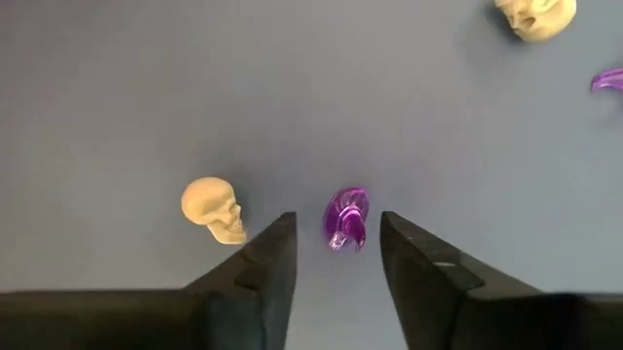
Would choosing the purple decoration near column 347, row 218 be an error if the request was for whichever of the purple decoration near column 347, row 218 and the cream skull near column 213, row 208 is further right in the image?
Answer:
No
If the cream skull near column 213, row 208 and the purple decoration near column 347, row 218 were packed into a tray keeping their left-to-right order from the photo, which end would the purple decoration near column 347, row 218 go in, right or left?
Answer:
Right
